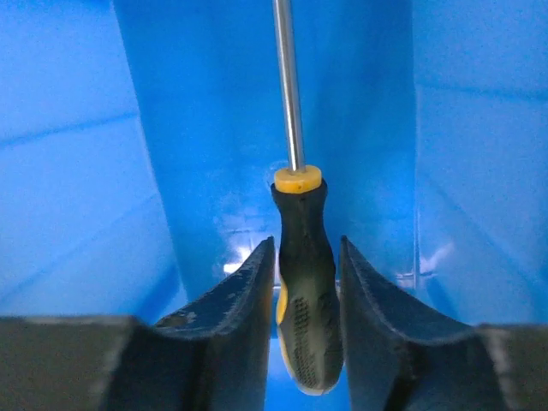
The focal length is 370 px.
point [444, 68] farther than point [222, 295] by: 3.9 cm
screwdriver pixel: [303, 215]
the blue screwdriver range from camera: blue screwdriver not visible
